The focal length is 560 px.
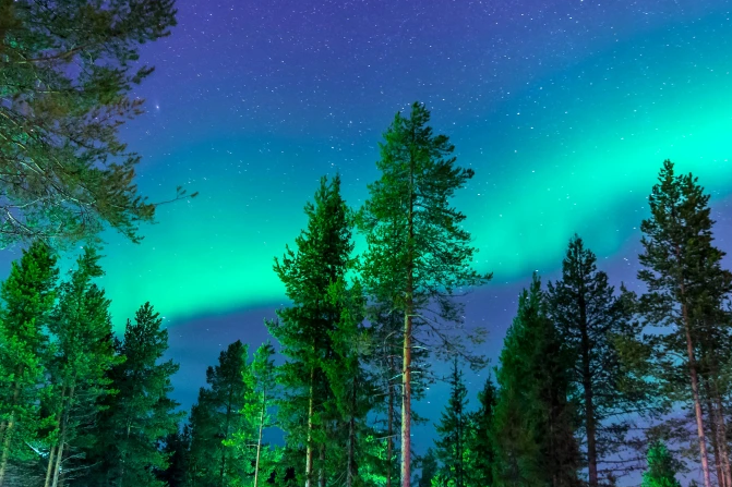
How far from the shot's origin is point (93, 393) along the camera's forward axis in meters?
27.6

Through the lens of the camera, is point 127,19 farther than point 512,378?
No

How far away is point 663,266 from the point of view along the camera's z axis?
22.9 m

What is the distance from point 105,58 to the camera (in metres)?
11.1

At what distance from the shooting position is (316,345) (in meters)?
24.5

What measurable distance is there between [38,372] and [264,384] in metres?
11.0

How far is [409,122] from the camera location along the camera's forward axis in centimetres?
2129

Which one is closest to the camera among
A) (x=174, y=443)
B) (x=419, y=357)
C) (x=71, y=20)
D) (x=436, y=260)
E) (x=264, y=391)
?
(x=71, y=20)

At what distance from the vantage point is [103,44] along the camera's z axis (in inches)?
430

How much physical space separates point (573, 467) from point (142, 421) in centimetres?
2460

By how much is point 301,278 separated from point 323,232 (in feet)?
7.73

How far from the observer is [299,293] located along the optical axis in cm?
2505

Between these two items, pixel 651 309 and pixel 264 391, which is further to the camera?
pixel 264 391

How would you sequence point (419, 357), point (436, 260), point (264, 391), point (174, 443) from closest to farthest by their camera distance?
1. point (436, 260)
2. point (419, 357)
3. point (264, 391)
4. point (174, 443)

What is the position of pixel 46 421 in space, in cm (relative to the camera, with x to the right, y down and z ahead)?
(-1432, 797, 2474)

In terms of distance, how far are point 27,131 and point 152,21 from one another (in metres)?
3.24

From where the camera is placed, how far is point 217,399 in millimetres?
47866

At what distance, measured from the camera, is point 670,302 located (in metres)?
22.4

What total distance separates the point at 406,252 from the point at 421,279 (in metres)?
1.10

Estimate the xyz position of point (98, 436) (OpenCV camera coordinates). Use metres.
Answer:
(-15.54, 11.23, 32.22)

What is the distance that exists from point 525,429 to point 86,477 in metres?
25.6

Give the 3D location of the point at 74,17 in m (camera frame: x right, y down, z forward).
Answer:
(-5.63, -4.36, 10.63)

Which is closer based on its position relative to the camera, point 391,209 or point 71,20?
point 71,20
